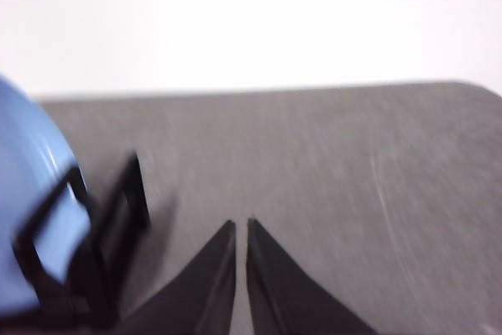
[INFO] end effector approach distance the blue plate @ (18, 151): 0.216 m
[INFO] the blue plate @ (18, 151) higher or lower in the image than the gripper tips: higher
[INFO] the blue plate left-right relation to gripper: left
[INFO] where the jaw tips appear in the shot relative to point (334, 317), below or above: above
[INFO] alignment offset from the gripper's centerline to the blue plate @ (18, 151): 0.202 m to the left, then 0.062 m down
